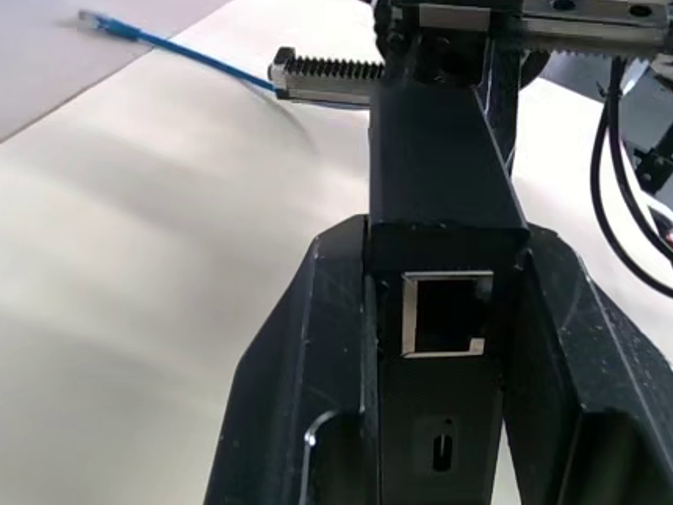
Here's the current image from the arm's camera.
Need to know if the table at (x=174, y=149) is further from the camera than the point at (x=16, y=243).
yep

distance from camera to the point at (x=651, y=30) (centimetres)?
14.1

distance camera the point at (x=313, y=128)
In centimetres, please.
41.0

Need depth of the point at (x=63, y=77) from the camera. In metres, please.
0.366

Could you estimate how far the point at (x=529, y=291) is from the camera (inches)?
3.0

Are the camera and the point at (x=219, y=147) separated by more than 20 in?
nope

